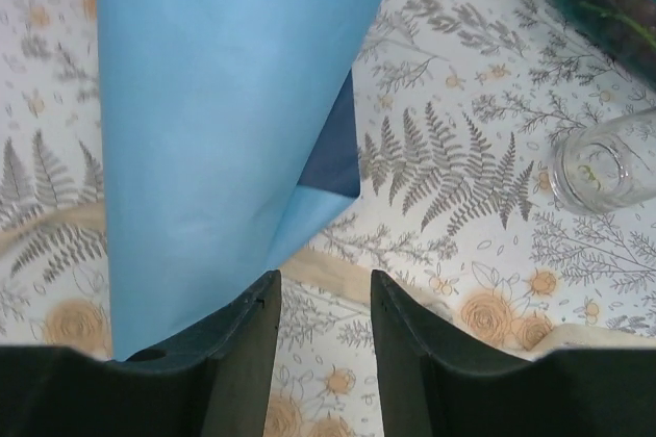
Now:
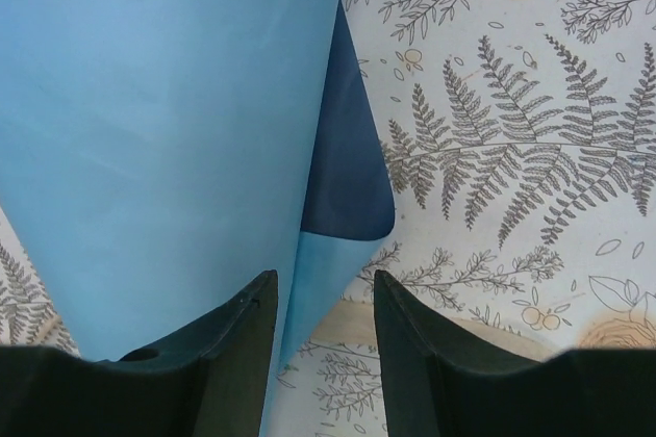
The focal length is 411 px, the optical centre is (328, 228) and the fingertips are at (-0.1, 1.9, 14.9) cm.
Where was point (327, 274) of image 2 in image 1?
[307, 218]
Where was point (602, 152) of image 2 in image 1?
[485, 185]
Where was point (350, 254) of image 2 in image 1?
[326, 206]
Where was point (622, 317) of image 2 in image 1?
[488, 293]
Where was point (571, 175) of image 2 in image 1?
[467, 195]
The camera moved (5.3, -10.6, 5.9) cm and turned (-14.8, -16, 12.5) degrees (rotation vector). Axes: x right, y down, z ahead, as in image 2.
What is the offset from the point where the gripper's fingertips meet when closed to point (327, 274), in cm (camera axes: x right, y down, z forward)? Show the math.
Match in image 1: (307, 218)
Lens distortion: small
Without the rotation = (307, 218) rotated by (14.8, 16, -12.5) degrees = (411, 99)
Parallax in y = 99 - 274 = -175 px
Pixels from centre = 99 - 228 = -129 px
Depth = (focal length × move down - pixels from centre × move ahead) / parallax = (411 × (-10.6) - (-129) × 5.9) / (-175) = (-4356.6 - (-761.1)) / (-175) = -3595.5 / (-175) = 20.5 cm
Right of the camera = (x - centre x) × depth / focal length = (327 - 328) × 20.5 / 411 = 0.0 cm
Down from the camera = (y - centre y) × depth / focal length = (274 - 228) × 20.5 / 411 = 2.3 cm
From the fingertips = (right, down, depth) - fingertips = (0.0, 2.3, 20.5) - (-0.1, 1.9, 14.9) = (0.1, 0.4, 5.6) cm
Between the fingers? no
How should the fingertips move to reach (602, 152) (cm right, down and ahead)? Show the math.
Match in image 1: (485, 185)
Lens distortion: small
Without the rotation = (485, 185) rotated by (14.8, 16, -12.5) degrees = (627, -3)
Parallax in y = -3 - 152 = -155 px
Pixels from centre = -3 - 228 = -231 px
Depth = (focal length × move down - pixels from centre × move ahead) / parallax = (411 × (-10.6) - (-231) × 5.9) / (-155) = (-4356.6 - (-1362.9)) / (-155) = -2993.7 / (-155) = 19.3 cm
Right of the camera ≈ 13.0 cm
Down from the camera ≈ -3.6 cm
From the fingertips = (right, down, depth) - fingertips = (13.0, -3.6, 19.3) - (-0.1, 1.9, 14.9) = (13.1, -5.5, 4.4) cm
Between the fingers? no
